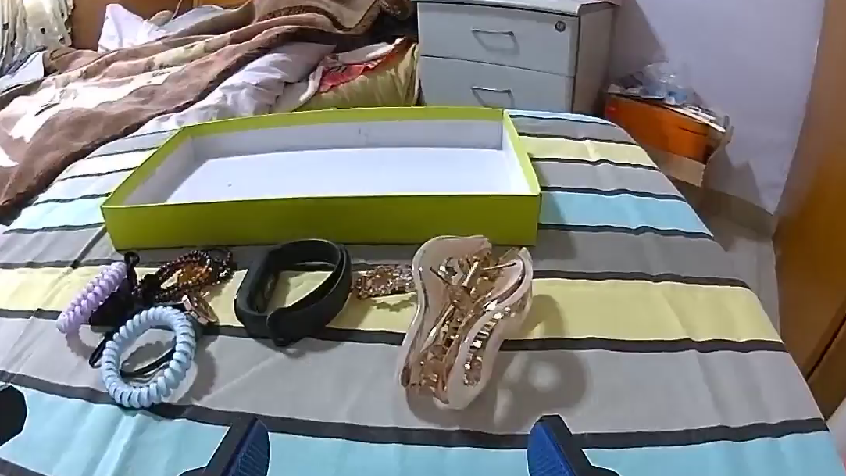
[request] Distance, the lime-green tray at x=391, y=174 to the brown blanket at x=18, y=146?
A: 91 centimeters
B: 181 centimeters
[reply] A
[request] I'd like to know the width of the black wristband.
A: 6 centimeters
B: 10 centimeters
[reply] A
[request] depth from camera for the black wristband
A: 32 centimeters
B: 14 centimeters
C: 21 centimeters
D: 49 centimeters
[reply] C
